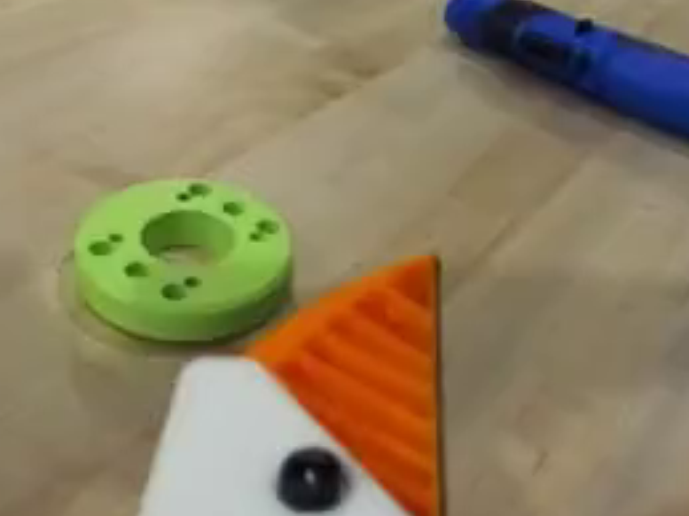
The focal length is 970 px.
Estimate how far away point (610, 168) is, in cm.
54.6
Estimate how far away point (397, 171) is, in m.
0.505
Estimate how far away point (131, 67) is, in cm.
53.3
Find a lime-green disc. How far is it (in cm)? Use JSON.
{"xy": [184, 246], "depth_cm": 42.0}
